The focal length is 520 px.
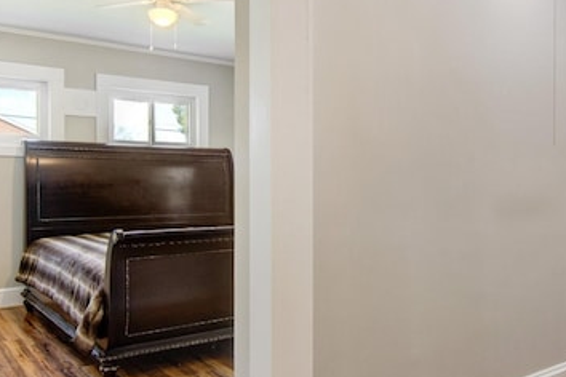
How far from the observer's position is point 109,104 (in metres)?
5.15

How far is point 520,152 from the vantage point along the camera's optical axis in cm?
236

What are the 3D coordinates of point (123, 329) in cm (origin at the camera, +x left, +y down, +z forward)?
(87, 78, 291)

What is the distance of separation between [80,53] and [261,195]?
4.16m

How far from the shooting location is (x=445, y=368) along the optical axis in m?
2.05

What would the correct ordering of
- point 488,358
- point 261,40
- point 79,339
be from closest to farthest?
point 261,40, point 488,358, point 79,339

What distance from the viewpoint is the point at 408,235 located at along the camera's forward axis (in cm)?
196

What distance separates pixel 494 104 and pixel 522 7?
52 cm

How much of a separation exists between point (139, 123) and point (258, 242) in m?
4.23

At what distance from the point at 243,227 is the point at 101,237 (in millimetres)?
3140

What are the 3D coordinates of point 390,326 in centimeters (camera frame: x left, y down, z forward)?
(-39, 50, 190)

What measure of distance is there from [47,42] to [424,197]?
4.12 metres

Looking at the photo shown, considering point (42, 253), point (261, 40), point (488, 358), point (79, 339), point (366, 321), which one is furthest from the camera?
point (42, 253)

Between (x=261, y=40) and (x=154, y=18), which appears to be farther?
(x=154, y=18)

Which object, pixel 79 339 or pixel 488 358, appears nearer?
pixel 488 358

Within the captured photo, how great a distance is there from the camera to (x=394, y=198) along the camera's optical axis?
191 cm

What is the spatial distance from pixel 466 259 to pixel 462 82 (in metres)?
0.73

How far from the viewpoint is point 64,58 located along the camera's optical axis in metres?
4.91

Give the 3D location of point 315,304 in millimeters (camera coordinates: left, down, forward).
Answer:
(-108, 378, 1706)

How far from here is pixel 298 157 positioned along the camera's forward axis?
4.96 feet

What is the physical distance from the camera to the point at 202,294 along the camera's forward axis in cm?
316

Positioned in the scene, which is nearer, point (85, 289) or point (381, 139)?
point (381, 139)

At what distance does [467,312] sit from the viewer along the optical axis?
84.0 inches
